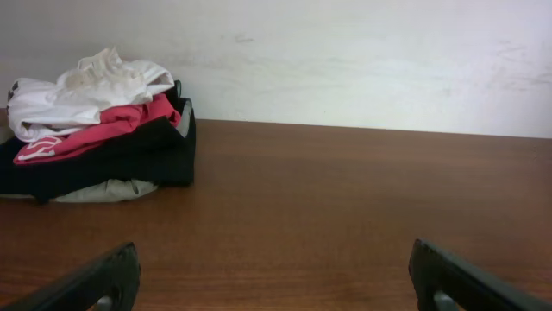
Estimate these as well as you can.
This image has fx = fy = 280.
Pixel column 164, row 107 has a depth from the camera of 46.9cm.
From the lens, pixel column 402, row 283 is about 29.0cm away.
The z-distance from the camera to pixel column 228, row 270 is 28.7cm.
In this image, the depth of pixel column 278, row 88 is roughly 59.0cm.
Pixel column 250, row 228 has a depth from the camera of 34.2cm.
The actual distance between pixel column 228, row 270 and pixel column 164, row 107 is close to 30.4cm.
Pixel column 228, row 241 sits 32.1cm from the camera.
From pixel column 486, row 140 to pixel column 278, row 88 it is 49.4cm.
